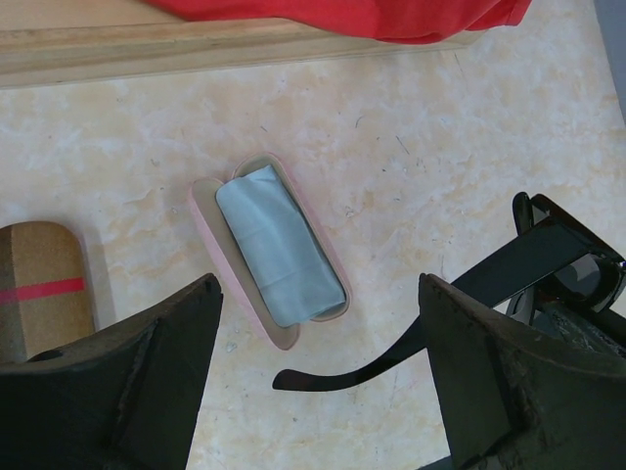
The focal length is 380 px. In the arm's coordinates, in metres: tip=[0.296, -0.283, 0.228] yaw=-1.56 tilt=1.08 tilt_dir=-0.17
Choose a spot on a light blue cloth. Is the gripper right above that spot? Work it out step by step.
Light blue cloth: pixel (294, 276)
Spot straight below the gripper: (254, 296)
Offset right in the image ~ 0.038 m
Offset up in the image ~ 0.019 m
Image right, in the arm's axes = (cos(yaw), sin(yaw)) = (cos(-1.56), sin(-1.56)) = (0.011, -1.000)
Image up, in the arm's axes = (-sin(yaw), cos(yaw)) = (1.000, 0.011)
Move = offset right * image right + offset up * image up = 0.038 * (0.011, -1.000) + 0.019 * (1.000, 0.011) = (0.019, -0.038) m
New position = tip + move = (0.296, -0.283) + (0.019, -0.038) = (0.315, -0.321) m
Length of the move = sqrt(0.019**2 + (-0.038)**2) = 0.042 m
Lined up (within 0.02 m)? 0.042 >= 0.02, so no
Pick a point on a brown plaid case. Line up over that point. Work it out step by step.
Brown plaid case: pixel (44, 298)
Spot straight below the gripper: (254, 296)
Offset right in the image ~ -0.150 m
Offset up in the image ~ -0.002 m
Image right, in the arm's axes = (cos(yaw), sin(yaw)) = (cos(-1.56), sin(-1.56)) = (0.011, -1.000)
Image up, in the arm's axes = (-sin(yaw), cos(yaw)) = (1.000, 0.011)
Move = offset right * image right + offset up * image up = -0.150 * (0.011, -1.000) + (-0.002) * (1.000, 0.011) = (-0.004, 0.150) m
New position = tip + move = (0.296, -0.283) + (-0.004, 0.150) = (0.292, -0.133) m
Length of the move = sqrt((-0.004)**2 + 0.150**2) = 0.150 m
Already lined up (within 0.02 m)? 0.150 >= 0.02, so no
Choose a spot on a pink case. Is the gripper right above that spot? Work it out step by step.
Pink case: pixel (213, 229)
Spot straight below the gripper: (254, 296)
Offset right in the image ~ -0.035 m
Offset up in the image ~ 0.052 m
Image right, in the arm's axes = (cos(yaw), sin(yaw)) = (cos(-1.56), sin(-1.56)) = (0.011, -1.000)
Image up, in the arm's axes = (-sin(yaw), cos(yaw)) = (1.000, 0.011)
Move = offset right * image right + offset up * image up = -0.035 * (0.011, -1.000) + 0.052 * (1.000, 0.011) = (0.052, 0.036) m
New position = tip + move = (0.296, -0.283) + (0.052, 0.036) = (0.348, -0.247) m
Length of the move = sqrt(0.052**2 + 0.036**2) = 0.063 m
Lined up (within 0.02 m)? 0.063 >= 0.02, so no
